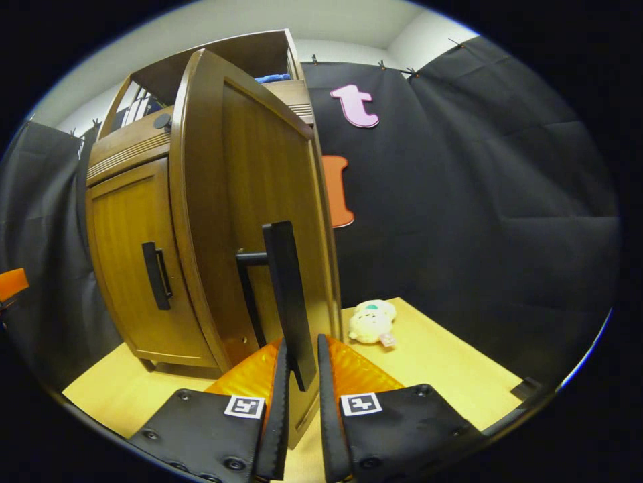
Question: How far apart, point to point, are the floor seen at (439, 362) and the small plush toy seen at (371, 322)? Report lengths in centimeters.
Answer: 24.4cm

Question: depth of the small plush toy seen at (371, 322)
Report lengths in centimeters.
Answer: 56.7cm

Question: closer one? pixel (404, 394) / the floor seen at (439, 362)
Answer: pixel (404, 394)

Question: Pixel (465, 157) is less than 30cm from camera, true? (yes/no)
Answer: no

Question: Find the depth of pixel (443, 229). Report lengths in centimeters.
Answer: 83.7cm

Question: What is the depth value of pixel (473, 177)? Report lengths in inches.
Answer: 29.1in

